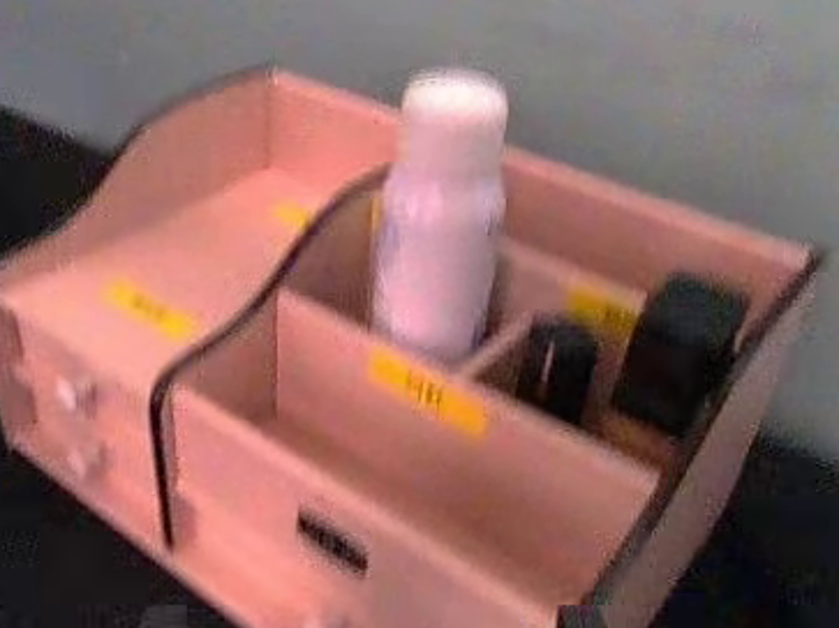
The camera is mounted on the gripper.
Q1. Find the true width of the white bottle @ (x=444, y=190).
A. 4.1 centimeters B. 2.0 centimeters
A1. A.

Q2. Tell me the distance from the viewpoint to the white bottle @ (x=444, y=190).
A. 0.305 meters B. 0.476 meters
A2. A.

